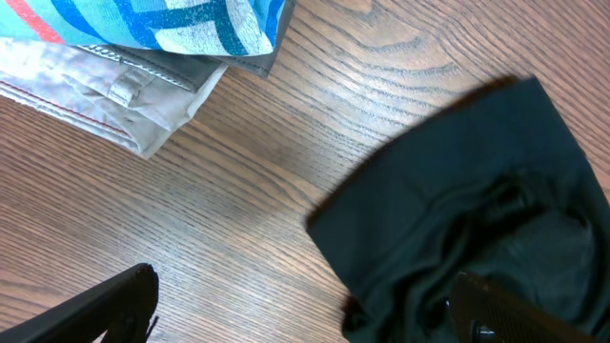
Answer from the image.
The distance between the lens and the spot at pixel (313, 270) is twenty-four centimetres.
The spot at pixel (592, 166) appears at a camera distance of twenty-four centimetres.
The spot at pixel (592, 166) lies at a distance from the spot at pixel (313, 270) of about twenty-three centimetres.
